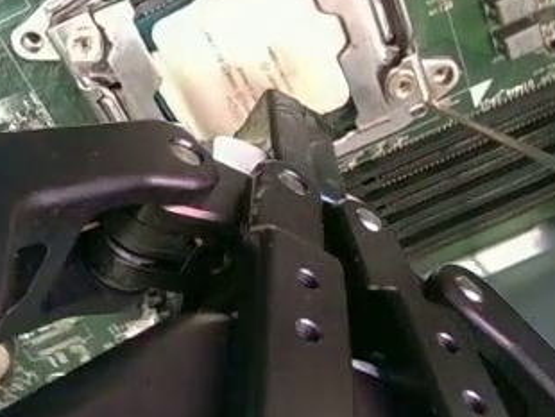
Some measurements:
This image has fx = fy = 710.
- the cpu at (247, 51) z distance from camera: 177 mm.
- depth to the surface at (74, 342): 227 mm.
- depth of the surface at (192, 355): 81 mm.
